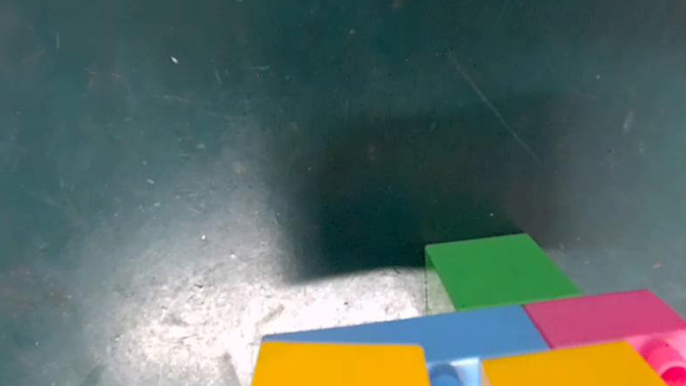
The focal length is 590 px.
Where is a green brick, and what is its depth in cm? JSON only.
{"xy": [492, 272], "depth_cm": 15.2}
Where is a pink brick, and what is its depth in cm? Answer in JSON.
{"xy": [632, 319], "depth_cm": 12.6}
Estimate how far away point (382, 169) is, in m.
0.166
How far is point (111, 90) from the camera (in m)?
0.155
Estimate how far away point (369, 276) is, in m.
0.176
